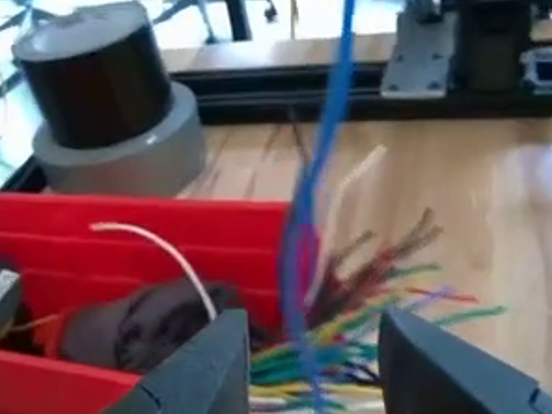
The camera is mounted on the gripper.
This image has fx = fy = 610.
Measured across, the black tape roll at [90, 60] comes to 9.3cm.
